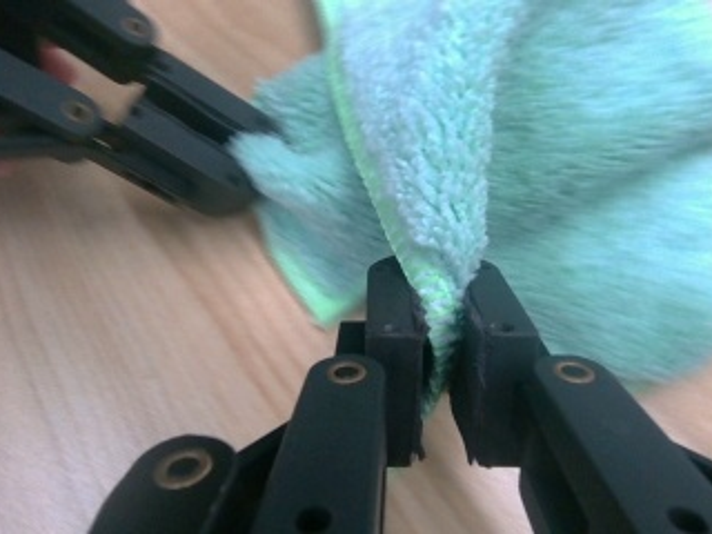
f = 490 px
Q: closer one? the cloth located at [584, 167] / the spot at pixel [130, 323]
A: cloth located at [584, 167]
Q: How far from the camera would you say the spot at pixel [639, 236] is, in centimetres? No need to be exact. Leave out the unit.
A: 11
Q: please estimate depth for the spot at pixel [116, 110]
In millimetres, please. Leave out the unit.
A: 179
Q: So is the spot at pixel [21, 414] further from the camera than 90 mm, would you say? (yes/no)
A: Yes
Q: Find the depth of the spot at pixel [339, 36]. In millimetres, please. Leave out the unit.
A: 124
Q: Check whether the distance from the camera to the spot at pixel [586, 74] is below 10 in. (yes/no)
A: Yes
